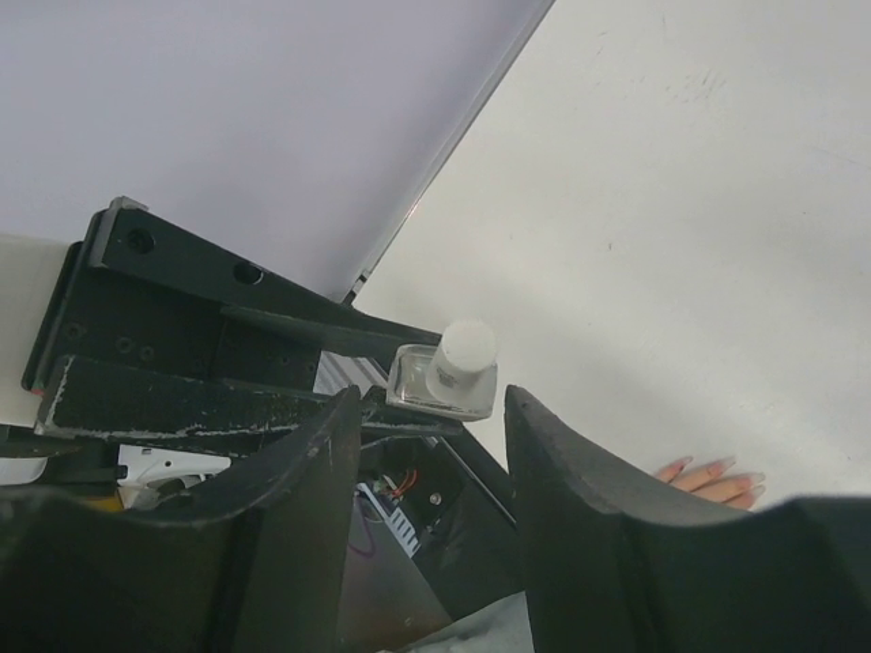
Is the cap at (467,357) at a distance of less than 3 cm from the tips of the gripper fingers?
yes
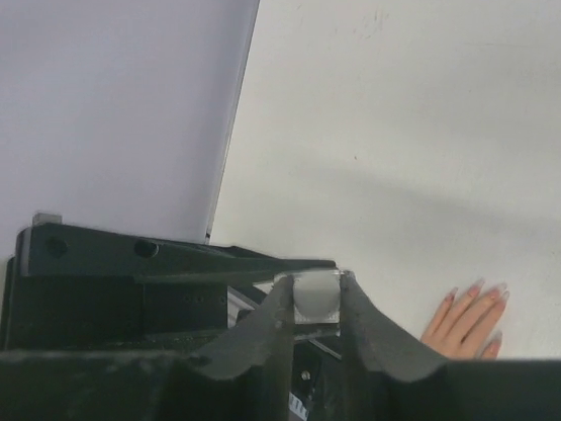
Is the pale cap at (316,297) at a distance of less than 1.1 cm from the tips of the gripper fingers?
no
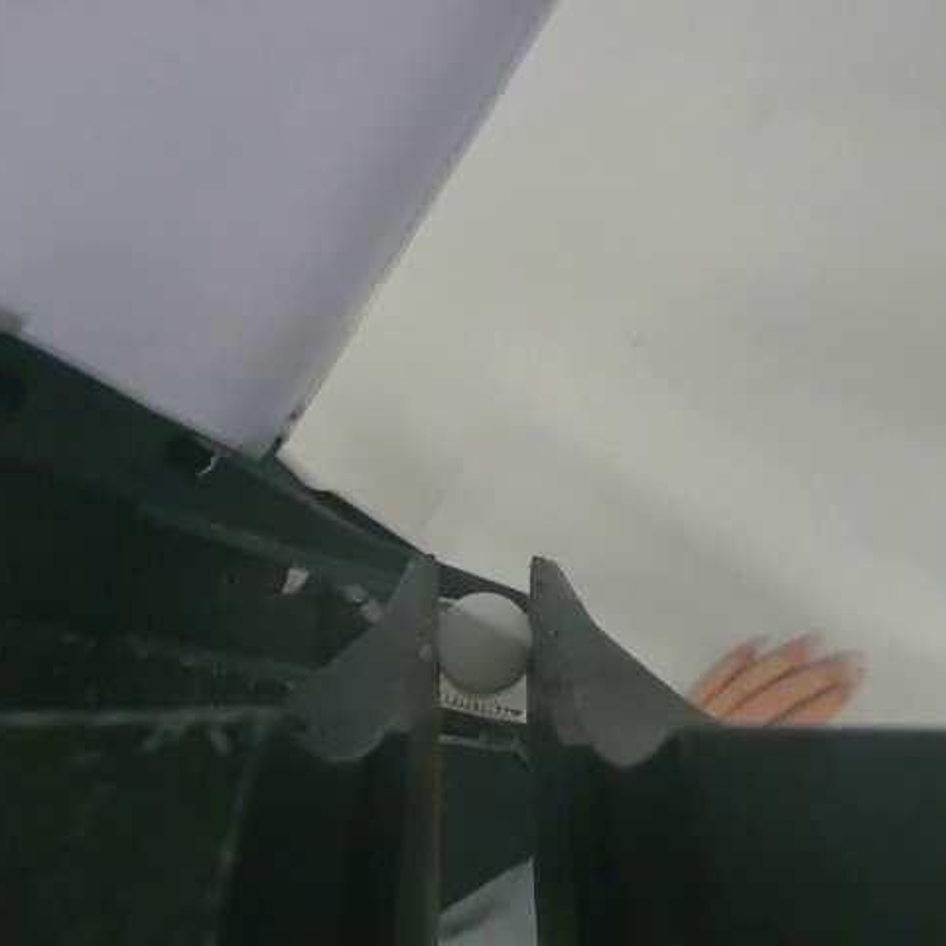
Is the round white cap at (485,635) at a distance of less than 2 cm from the tips of the gripper fingers?
no
